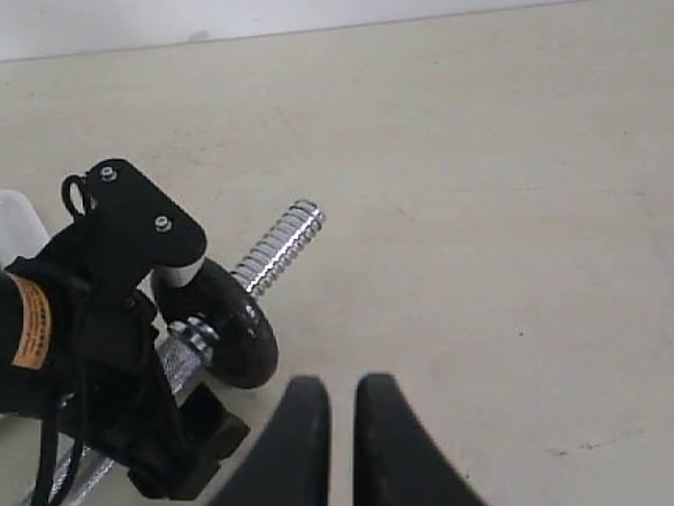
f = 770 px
**Point (392, 32) or point (495, 374), farther from camera?
(1) point (495, 374)
(2) point (392, 32)**
2

**Estimate how far from the lens point (234, 202) is.
(1) 38.0 cm
(2) 55.7 cm**
2

**Depth of point (289, 350) minus depth of point (113, 333)?
(1) 7.9 cm
(2) 13.3 cm**
2

**Compute the depth of point (309, 114) in camera coordinates.
(1) 60.0 cm
(2) 270.5 cm
(3) 127.4 cm
(4) 574.2 cm**
1

**Need depth of point (624, 347) from the camera.
(1) 43.4 cm
(2) 21.1 cm
(3) 89.2 cm**
1

**From point (113, 333), how far is point (392, 32)?
(1) 61.7 cm
(2) 40.4 cm**
2

